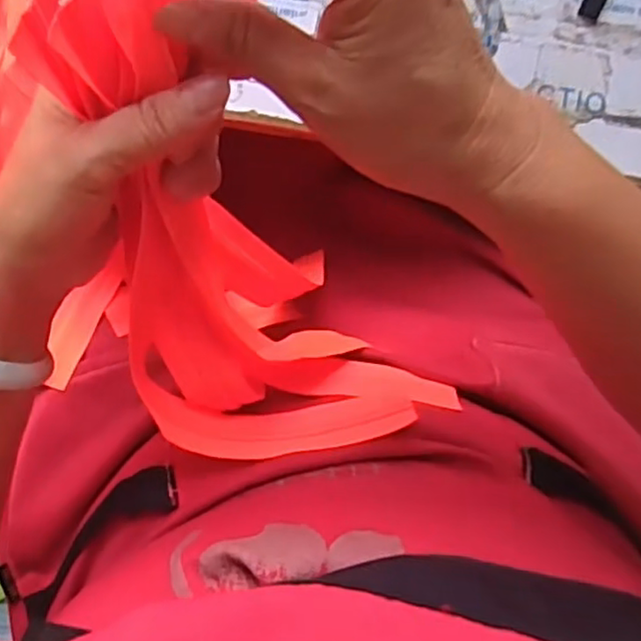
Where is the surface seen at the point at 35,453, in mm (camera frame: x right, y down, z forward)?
(-186, 86, 394)

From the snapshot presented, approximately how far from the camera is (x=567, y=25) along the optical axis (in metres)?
0.43

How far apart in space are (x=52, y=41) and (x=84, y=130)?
35mm

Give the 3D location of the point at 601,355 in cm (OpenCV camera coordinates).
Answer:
(11.5, 1.5, 31.8)

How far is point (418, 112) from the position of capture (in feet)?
0.73

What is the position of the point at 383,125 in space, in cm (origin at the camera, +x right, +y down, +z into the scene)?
(1.8, -6.5, 22.7)

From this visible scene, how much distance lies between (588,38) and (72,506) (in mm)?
423

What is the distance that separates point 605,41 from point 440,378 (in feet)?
0.73

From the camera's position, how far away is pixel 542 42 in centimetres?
42.8

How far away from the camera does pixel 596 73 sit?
1.434 feet

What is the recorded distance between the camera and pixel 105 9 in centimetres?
20.1

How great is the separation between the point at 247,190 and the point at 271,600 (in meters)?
0.38

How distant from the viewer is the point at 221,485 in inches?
13.44

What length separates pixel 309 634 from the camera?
0.21m

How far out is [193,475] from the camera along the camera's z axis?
348 mm

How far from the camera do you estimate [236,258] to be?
360 millimetres
